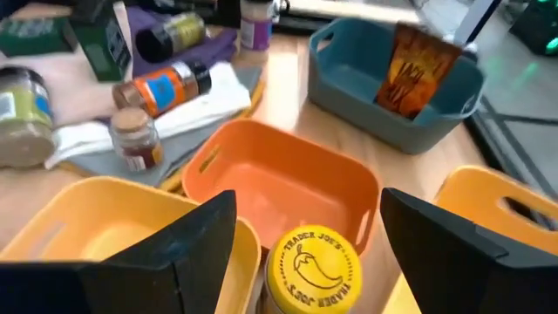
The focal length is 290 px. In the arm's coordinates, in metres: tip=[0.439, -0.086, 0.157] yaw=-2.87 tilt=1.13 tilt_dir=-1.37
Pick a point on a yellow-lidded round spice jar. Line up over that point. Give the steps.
Yellow-lidded round spice jar: at (315, 267)
Spot straight below the gripper: (284, 263)
Error right in the image ≈ 0.015 m
Error up in the image ≈ -0.001 m
Image right, in the arm's axes = (cos(yaw), sin(yaw)) = (cos(-2.87), sin(-2.87)) = (-0.963, -0.268)
Image up, in the arm's axes = (-sin(yaw), cos(yaw)) = (0.268, -0.963)
Move = error right × image right + error up × image up = 0.015 × (-0.963, -0.268) + (-0.001) × (0.268, -0.963) = (-0.015, -0.003) m
New position = tip + move = (0.439, -0.086) + (-0.015, -0.003) = (0.424, -0.089) m
Length of the move = √((-0.015)² + (-0.003)²) = 0.015 m
Already lined up (within 0.02 m)? 0.015 < 0.02, so yes
